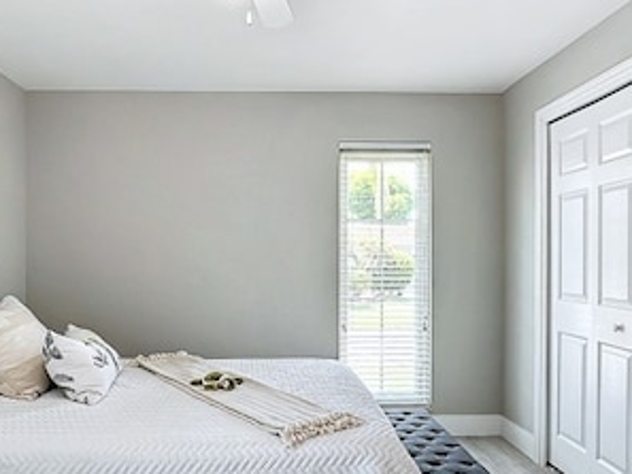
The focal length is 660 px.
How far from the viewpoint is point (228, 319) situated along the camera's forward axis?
15.1 feet

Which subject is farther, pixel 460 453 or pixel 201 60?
pixel 201 60

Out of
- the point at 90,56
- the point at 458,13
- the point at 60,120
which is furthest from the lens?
the point at 60,120

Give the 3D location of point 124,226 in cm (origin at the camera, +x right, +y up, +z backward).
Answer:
(-135, 7, -460)

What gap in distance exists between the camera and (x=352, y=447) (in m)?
2.15

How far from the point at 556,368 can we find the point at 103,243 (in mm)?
3084

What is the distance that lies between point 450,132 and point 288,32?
5.55 ft

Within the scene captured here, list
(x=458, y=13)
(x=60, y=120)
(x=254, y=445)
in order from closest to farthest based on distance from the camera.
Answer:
(x=254, y=445) → (x=458, y=13) → (x=60, y=120)

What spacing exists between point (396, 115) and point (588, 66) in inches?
57.0

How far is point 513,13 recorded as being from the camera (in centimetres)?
326

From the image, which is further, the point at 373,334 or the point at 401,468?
the point at 373,334

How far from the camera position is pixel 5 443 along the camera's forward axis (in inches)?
81.6

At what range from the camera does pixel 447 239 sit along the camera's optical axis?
4728 millimetres

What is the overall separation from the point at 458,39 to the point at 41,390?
2705mm

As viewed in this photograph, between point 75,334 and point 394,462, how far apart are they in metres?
1.79

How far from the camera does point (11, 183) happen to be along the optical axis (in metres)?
4.32

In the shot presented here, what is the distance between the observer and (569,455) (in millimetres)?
3796

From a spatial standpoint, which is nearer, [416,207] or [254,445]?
[254,445]

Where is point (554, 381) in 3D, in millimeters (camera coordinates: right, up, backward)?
(1431, -877, -4022)

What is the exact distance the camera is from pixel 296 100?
468 centimetres

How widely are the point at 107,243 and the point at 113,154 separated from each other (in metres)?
0.63

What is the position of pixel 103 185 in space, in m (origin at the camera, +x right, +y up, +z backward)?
(-1.49, 0.35, -4.59)

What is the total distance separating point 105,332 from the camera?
4564mm
